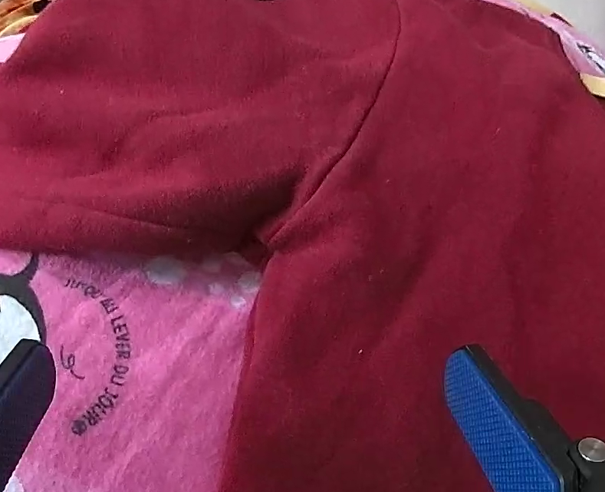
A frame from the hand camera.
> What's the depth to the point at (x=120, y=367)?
approx. 13.1 cm
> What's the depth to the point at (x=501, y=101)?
approx. 17.7 cm
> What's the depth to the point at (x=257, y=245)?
approx. 16.0 cm
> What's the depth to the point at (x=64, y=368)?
approx. 12.5 cm
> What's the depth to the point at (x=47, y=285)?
approx. 14.0 cm
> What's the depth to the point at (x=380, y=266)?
approx. 14.5 cm
